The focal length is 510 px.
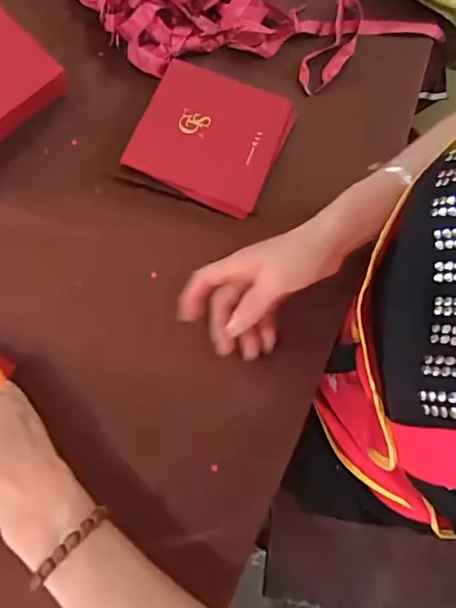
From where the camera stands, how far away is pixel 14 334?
462mm

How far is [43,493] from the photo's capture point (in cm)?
34.5

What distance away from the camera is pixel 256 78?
543 mm

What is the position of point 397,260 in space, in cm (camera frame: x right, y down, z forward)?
(10.8, -3.1, 33.6)

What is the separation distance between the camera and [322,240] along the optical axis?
0.404 meters

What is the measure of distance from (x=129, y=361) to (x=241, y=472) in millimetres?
137

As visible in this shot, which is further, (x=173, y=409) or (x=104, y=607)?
(x=173, y=409)

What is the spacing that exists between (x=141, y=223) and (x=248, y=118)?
160mm

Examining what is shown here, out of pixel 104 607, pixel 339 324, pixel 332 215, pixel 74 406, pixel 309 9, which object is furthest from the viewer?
pixel 309 9

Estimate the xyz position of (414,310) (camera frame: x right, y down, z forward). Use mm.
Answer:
(105, 1, 305)

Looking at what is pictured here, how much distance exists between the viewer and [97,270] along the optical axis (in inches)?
18.87

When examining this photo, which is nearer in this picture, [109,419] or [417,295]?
[417,295]

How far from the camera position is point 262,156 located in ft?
1.656

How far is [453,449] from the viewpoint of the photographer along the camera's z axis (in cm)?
26.4

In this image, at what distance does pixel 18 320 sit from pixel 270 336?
226mm

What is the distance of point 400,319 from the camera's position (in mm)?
323

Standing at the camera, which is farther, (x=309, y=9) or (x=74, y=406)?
(x=309, y=9)

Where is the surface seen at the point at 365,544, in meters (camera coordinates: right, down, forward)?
(0.160, 0.276, 0.699)

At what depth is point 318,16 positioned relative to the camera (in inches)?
23.01

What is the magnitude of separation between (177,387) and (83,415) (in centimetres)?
8.7

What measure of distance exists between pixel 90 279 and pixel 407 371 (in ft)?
0.971

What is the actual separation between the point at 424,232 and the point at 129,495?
31.2 cm

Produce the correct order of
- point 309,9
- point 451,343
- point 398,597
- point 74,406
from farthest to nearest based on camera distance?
point 398,597 > point 309,9 > point 74,406 > point 451,343
